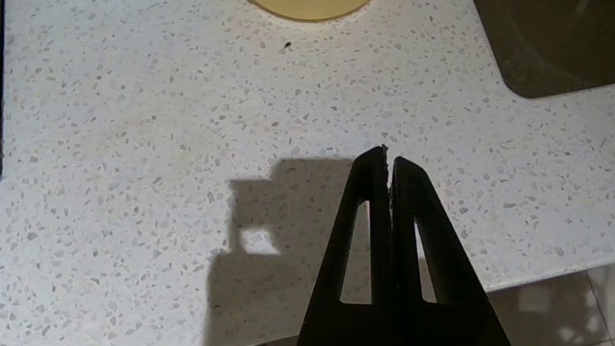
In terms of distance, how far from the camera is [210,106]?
260 millimetres

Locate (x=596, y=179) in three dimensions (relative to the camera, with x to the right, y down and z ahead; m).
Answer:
(0.154, 0.003, 0.236)

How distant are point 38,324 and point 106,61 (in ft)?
0.47

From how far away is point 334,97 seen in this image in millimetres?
259

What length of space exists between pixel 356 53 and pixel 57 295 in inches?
7.90

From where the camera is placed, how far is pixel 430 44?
0.27 meters

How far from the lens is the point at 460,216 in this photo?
234 millimetres

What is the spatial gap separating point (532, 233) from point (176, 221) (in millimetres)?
180

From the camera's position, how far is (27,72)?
276 millimetres

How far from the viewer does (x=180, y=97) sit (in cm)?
26.3

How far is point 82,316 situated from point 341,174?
0.14 meters

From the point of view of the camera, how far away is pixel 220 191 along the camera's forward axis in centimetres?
24.3

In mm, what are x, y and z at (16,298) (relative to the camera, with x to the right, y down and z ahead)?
(-139, 60, 230)

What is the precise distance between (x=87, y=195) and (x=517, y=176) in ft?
0.73

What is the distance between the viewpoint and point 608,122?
24.9 cm

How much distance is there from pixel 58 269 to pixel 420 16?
241 mm

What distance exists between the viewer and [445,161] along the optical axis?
24.2 cm

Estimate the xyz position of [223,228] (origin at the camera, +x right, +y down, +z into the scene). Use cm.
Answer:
(-4.1, 2.8, 23.6)
